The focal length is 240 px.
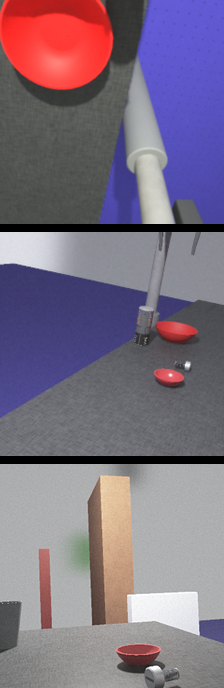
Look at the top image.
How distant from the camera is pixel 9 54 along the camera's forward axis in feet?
1.176

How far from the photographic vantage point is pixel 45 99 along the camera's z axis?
46.1cm

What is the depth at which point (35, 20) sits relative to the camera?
1.230 ft

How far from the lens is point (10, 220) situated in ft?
2.262

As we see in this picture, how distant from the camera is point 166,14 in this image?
1.017 metres

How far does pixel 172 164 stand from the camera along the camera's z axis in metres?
1.517

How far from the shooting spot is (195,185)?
1.633 meters

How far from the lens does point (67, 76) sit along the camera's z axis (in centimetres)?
40.2

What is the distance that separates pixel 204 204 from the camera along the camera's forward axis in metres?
1.751
